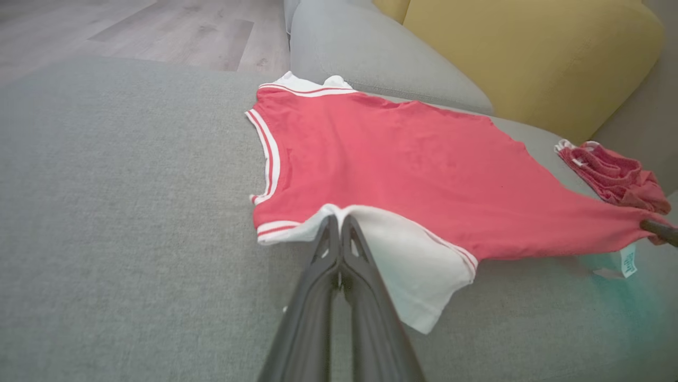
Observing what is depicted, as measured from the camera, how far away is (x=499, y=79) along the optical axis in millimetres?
794

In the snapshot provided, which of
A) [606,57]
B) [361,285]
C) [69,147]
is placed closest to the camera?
[361,285]

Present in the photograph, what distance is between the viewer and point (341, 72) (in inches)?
24.48

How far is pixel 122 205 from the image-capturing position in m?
0.20

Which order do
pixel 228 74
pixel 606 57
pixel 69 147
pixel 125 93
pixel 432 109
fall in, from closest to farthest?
pixel 69 147
pixel 125 93
pixel 228 74
pixel 432 109
pixel 606 57

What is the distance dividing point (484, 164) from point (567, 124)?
2.018ft

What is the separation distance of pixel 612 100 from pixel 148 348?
3.598 ft

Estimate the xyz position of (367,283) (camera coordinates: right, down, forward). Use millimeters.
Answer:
(8, 22, 72)

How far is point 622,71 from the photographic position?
621 millimetres

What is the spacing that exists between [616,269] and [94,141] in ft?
1.89

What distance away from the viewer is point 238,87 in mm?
363

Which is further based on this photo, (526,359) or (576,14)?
(576,14)

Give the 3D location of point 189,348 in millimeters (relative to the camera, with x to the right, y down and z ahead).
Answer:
(-91, 89, 153)

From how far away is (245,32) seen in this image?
68.37 inches

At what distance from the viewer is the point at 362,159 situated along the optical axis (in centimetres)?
29.6

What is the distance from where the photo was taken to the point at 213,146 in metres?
0.26

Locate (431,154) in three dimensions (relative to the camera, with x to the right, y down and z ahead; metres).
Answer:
(0.120, -0.063, 0.335)

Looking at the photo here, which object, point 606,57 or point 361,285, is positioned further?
point 606,57

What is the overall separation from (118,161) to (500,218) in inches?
14.49

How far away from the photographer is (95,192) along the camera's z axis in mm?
197

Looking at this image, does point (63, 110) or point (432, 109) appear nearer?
point (63, 110)

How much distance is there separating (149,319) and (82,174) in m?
0.14

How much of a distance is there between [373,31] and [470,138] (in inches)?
28.07
